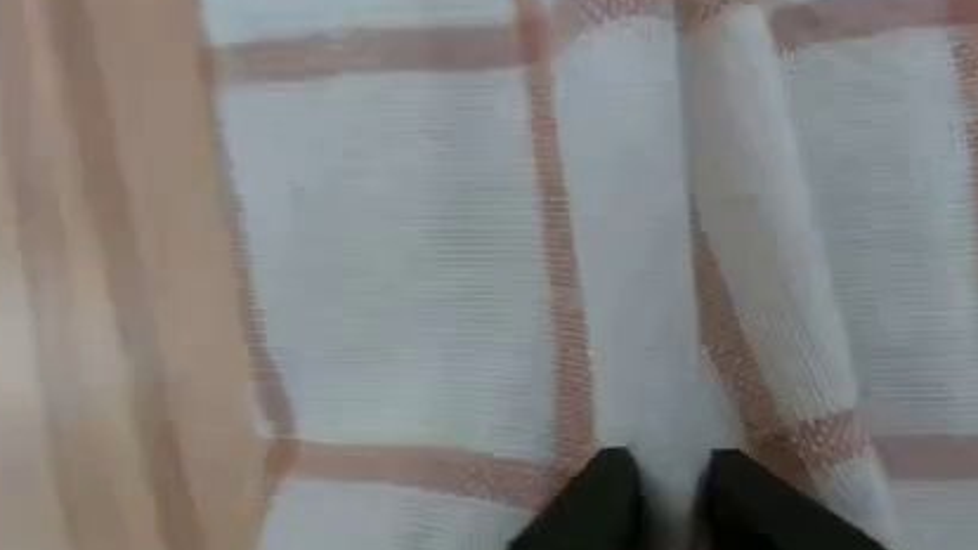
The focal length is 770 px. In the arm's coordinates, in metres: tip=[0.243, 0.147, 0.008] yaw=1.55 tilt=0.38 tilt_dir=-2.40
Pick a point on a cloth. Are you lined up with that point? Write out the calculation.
Cloth: at (872, 201)
Spot straight below the gripper: (693, 465)
Gap right in the image ≈ 0.026 m
Gap up in the image ≈ 0.042 m
Image right, in the arm's axes = (cos(yaw), sin(yaw)) = (cos(1.55), sin(1.55)) = (0.021, 1.000)
Image up, in the arm's axes = (-sin(yaw), cos(yaw)) = (-1.000, 0.021)
Move = gap right × image right + gap up × image up = 0.026 × (0.021, 1.000) + 0.042 × (-1.000, 0.021) = (-0.041, 0.027) m
Goal = tip + move = (0.243, 0.147) + (-0.041, 0.027) = (0.202, 0.174) m
Distance to move = √((-0.041)² + 0.027²) = 0.049 m
Lined up (within 0.02 m)? 0.049 ≥ 0.02, so no
